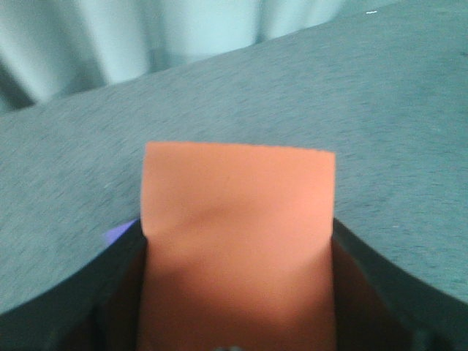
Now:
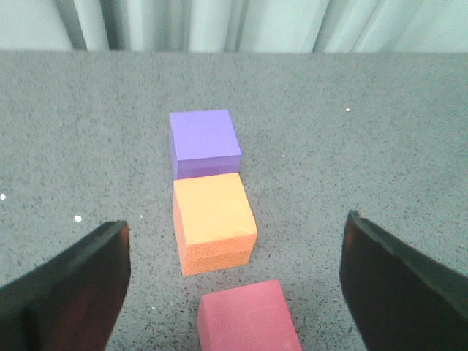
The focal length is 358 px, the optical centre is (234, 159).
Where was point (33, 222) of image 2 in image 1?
out of view
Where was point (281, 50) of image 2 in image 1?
[218, 51]
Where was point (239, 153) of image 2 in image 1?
hidden
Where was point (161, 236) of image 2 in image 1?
out of view
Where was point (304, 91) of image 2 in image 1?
[257, 110]
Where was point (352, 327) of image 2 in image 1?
out of view
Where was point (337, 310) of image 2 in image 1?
out of view
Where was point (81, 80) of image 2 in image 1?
out of view
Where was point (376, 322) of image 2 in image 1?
on the gripper
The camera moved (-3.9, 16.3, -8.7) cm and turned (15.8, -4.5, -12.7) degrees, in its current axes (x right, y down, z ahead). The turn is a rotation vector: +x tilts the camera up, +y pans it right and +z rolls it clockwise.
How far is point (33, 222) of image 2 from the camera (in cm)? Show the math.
In image 1: out of view, so can't triangulate
Depth ~ 32.8 cm
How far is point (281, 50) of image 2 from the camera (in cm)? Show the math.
In image 1: (218, 51)
Lens distortion: small
Corrected for the turn = (218, 51) rotated by (-15.8, 4.5, 12.7) degrees = (259, 154)
Parallax in y = 154 - 50 = 104 px
Pixels from centre = 154 - 159 = -5 px
Depth = (focal length * move down - pixels from centre * move ahead) / parallax = (358 * 16.3 - (-5) * (-8.7)) / 104 = (5835.4 - 43.5) / 104 = 5791.9 / 104 = 55.7 cm
